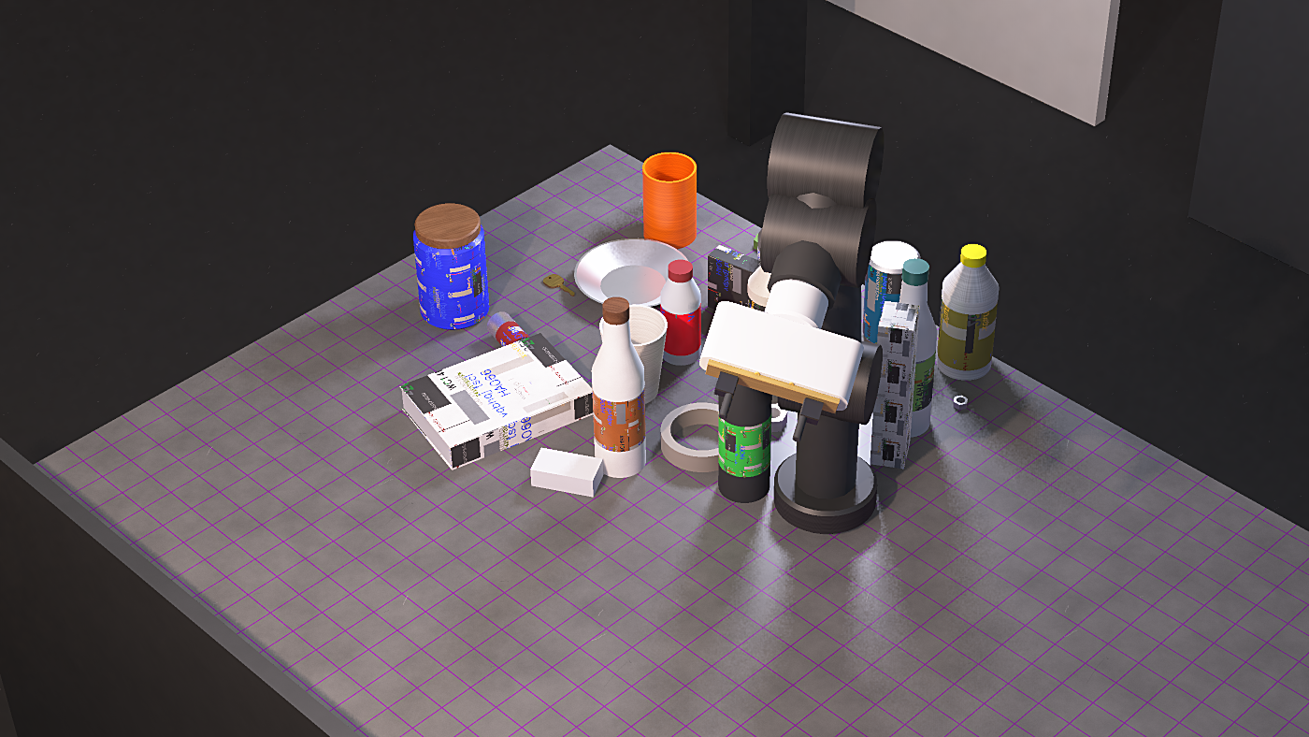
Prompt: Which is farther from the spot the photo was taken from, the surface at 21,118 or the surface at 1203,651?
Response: the surface at 21,118

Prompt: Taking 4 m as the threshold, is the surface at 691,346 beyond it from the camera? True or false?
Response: false

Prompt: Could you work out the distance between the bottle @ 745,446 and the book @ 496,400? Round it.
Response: 0.3 m

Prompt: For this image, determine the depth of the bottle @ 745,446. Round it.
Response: 2.6 m

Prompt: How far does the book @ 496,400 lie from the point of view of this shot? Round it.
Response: 2.8 m

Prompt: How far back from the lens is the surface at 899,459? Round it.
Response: 2.7 m

